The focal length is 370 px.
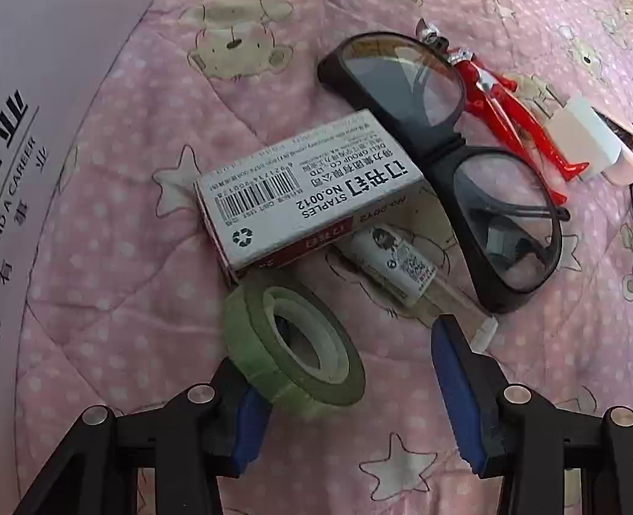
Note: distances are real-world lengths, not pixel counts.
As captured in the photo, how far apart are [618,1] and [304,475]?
0.608 metres

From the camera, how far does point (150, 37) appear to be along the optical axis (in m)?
0.144

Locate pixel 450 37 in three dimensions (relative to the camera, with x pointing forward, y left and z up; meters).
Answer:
(0.179, -0.076, 0.127)

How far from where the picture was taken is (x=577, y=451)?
2.33 inches

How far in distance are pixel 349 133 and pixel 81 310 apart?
116mm

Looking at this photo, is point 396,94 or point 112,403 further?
point 396,94

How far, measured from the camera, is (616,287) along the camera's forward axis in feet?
0.519

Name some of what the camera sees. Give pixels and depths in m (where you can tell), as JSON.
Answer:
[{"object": "small white tube", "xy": [396, 264], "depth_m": 0.130}, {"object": "white charger", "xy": [584, 136], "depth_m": 0.155}, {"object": "green tape roll", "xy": [294, 348]}]

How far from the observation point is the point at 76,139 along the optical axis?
12.5cm

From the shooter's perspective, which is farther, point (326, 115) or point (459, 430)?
point (326, 115)

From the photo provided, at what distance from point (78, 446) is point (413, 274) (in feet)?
0.384

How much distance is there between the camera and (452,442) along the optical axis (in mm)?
123

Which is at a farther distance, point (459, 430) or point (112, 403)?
point (112, 403)

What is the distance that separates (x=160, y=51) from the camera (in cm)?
14.3

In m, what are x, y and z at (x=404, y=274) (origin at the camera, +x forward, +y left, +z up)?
(0.130, -0.031, -0.006)

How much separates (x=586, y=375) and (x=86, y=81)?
0.862 ft

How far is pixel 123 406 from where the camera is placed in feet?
0.360

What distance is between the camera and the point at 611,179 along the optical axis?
177 mm
